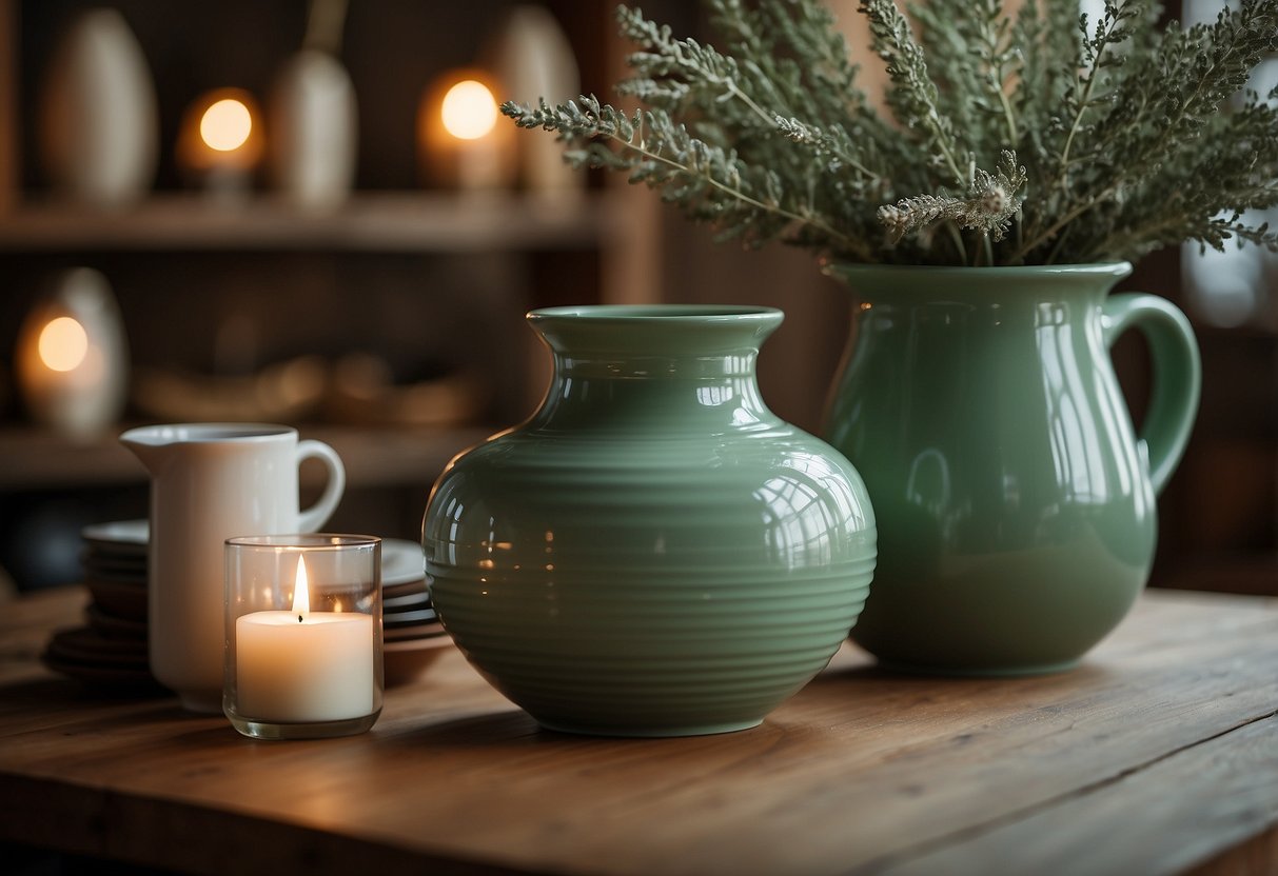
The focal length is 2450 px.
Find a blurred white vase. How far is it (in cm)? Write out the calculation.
Location: (100, 114)
Endpoints: (95, 10), (102, 205)
Size in the image = √((102 - 95)² + (205 - 10)²) = 195 px
Real size ≈ 18.6 cm
Distance from the camera = focal length × real size / size in the image = 2450 × 18.6 / 195 = 233.7 cm
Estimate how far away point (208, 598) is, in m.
1.20
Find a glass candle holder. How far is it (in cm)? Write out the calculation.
Location: (305, 635)
Endpoints: (299, 737), (307, 535)
Size in the image = √((307 - 299)² + (737 - 535)²) = 202 px
Real size ≈ 9.4 cm
Distance from the camera = focal length × real size / size in the image = 2450 × 9.4 / 202 = 114.0 cm
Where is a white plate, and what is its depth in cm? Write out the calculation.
Location: (139, 530)
Endpoints: (81, 530), (424, 563)
Size in the image = √((424 - 81)² + (563 - 530)²) = 345 px
Real size ≈ 19.1 cm
Distance from the camera = focal length × real size / size in the image = 2450 × 19.1 / 345 = 135.6 cm
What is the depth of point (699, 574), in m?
1.10
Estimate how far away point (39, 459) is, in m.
2.29
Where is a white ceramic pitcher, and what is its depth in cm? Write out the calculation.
Location: (202, 522)
Endpoints: (166, 685), (248, 423)
Size in the image = √((248 - 166)² + (685 - 423)²) = 275 px
Real size ≈ 13.5 cm
Distance from the camera = focal length × real size / size in the image = 2450 × 13.5 / 275 = 120.3 cm
